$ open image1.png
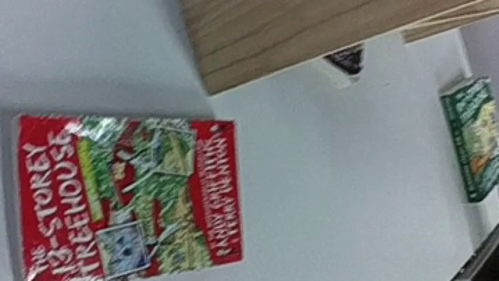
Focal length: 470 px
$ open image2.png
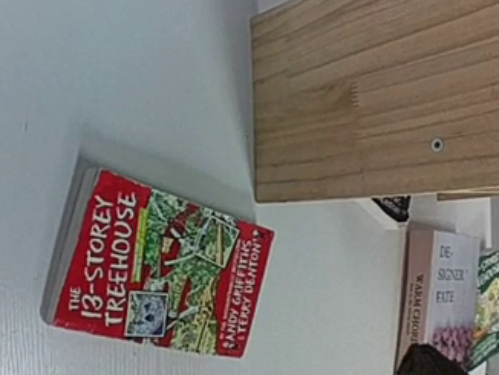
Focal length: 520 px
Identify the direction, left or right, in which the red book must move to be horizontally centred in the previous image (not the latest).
right
